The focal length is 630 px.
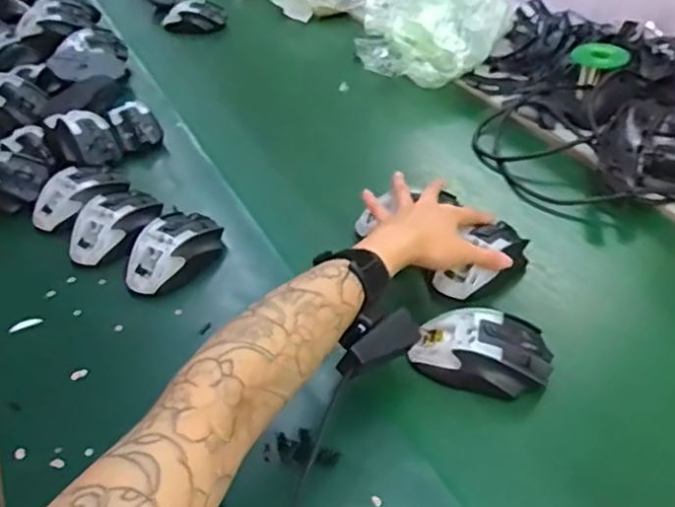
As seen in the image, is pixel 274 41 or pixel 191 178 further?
pixel 274 41

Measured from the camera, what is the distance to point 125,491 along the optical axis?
280 mm

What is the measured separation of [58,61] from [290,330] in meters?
0.76

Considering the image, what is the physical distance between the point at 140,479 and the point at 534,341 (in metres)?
0.36

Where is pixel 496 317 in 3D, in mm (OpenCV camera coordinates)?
(136, 56, 546)

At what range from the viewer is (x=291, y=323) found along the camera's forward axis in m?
0.40

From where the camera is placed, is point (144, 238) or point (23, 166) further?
point (23, 166)

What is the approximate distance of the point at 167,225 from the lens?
64.7cm

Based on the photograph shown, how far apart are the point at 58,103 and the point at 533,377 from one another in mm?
754

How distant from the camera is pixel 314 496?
0.44 m

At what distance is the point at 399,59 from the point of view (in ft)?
3.20

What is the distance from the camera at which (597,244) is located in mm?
716

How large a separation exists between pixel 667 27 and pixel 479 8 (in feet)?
0.89

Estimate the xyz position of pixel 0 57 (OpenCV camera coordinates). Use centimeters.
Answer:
(-55.2, -31.9, 101.8)

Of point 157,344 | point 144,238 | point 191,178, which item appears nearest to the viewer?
point 157,344

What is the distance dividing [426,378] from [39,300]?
388mm

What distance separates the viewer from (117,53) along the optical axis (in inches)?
39.52

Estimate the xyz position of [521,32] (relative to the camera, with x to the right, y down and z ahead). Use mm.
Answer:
(308, -370, 1094)

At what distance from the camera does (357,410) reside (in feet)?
1.65

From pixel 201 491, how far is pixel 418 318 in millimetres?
315

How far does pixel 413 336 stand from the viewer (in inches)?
19.63

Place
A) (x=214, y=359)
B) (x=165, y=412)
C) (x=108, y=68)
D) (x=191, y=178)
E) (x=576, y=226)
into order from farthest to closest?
(x=108, y=68) > (x=191, y=178) > (x=576, y=226) > (x=214, y=359) > (x=165, y=412)

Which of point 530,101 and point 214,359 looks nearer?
point 214,359
